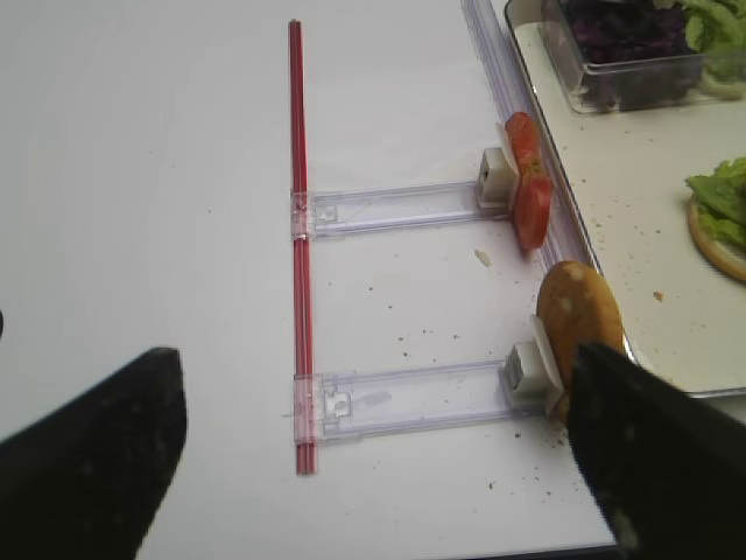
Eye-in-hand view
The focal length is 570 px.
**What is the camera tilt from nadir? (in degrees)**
30 degrees

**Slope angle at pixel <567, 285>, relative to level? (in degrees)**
80 degrees

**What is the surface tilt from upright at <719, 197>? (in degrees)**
81 degrees

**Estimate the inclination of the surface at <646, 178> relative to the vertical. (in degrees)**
89 degrees

